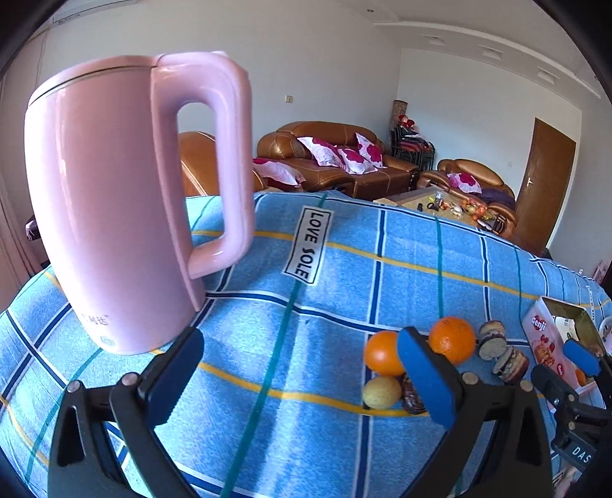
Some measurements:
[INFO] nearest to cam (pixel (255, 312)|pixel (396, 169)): Pixel (255, 312).
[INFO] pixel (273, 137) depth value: 2.07 m.
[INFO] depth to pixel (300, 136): 2.14 m.
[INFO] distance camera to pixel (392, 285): 0.23 m.
